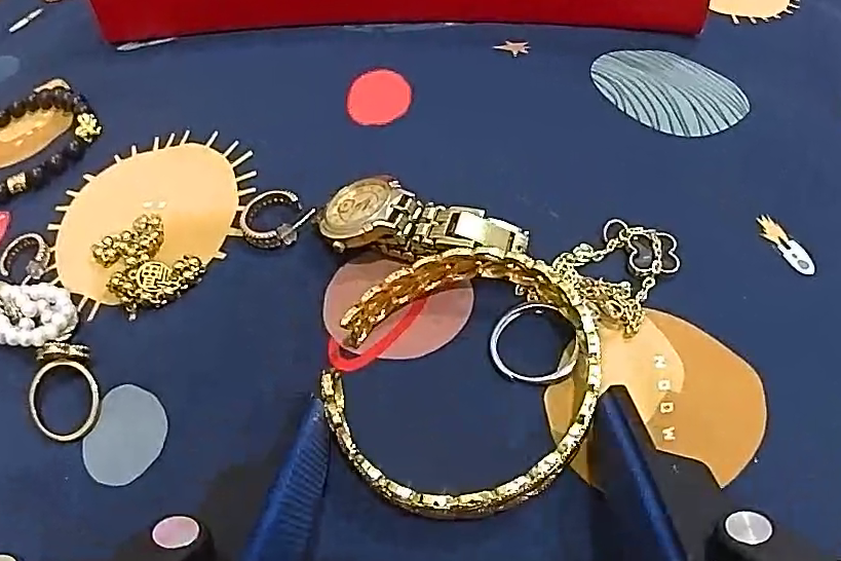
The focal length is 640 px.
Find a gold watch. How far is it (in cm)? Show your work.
Position in the image: (376, 212)
Edges: (325, 208), (527, 235)
Span in the image = sqrt((527 - 325)^2 + (235 - 208)^2) = 204 px
Physical span: about 5.0 cm
Depth = focal length * physical span / span in the image = 640 * 5.0 / 204 = 15.7 cm
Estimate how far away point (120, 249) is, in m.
0.160
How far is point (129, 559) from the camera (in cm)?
6.5
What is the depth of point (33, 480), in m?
0.119
